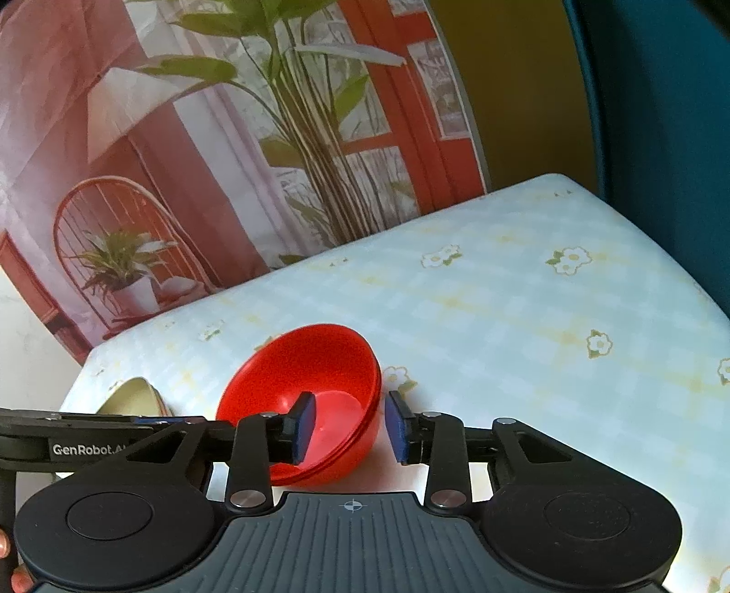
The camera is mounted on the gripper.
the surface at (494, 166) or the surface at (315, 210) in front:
The surface at (494, 166).
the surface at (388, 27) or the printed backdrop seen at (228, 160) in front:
The surface at (388, 27).
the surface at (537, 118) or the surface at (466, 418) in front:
The surface at (466, 418).
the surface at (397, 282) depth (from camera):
0.348 m.
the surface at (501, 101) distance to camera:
0.379 m.
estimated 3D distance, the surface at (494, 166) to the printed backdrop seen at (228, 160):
0.403 m.
